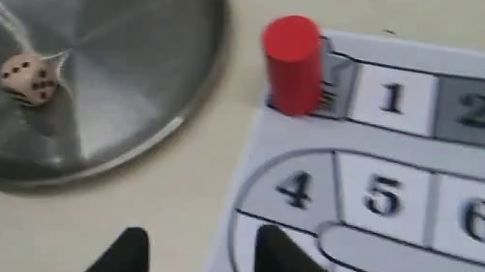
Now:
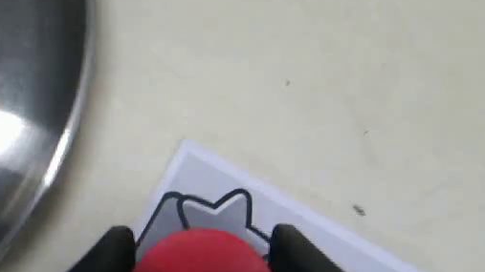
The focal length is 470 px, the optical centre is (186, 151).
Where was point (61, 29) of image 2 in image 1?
out of view
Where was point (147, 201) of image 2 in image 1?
hidden
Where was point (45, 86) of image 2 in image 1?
[212, 22]
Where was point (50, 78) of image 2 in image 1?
[214, 18]
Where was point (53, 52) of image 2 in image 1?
[213, 7]
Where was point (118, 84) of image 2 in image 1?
[248, 16]
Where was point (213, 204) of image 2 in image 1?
hidden
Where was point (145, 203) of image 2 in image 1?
hidden
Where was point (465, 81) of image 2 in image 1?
out of view
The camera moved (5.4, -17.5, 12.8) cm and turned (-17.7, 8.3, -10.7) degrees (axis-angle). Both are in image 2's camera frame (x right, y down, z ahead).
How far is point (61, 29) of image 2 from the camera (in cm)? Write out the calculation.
Match in image 1: out of view, so can't triangulate
Depth by eye ≈ 18.5 cm
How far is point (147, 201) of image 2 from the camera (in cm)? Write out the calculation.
Match in image 1: hidden, so can't triangulate
Depth by eye ≈ 18.0 cm
